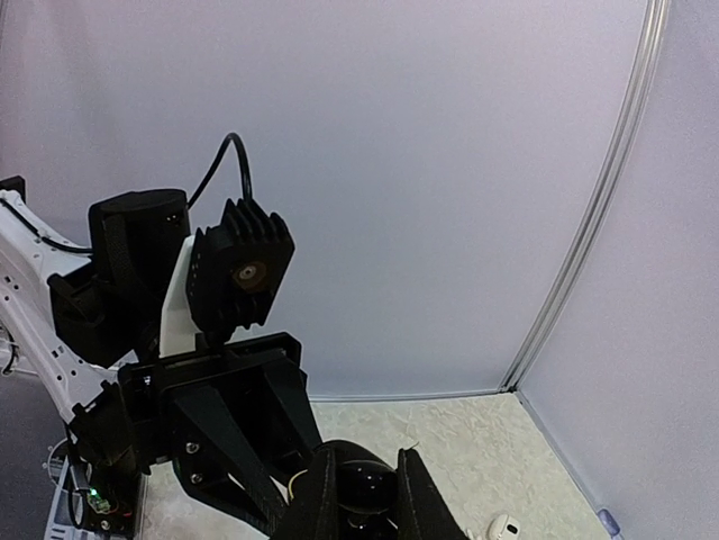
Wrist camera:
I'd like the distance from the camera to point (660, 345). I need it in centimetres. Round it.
About 49 centimetres

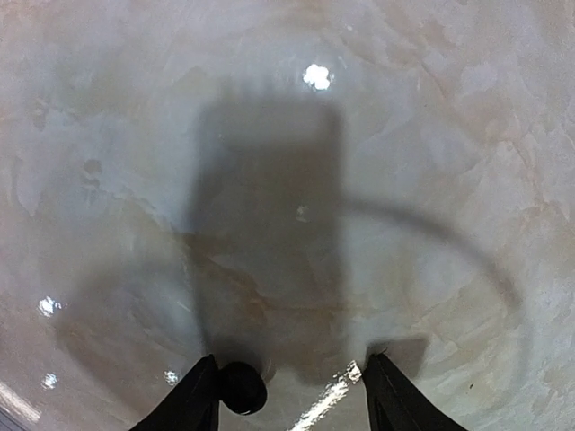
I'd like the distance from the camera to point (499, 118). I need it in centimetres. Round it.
About 7 centimetres

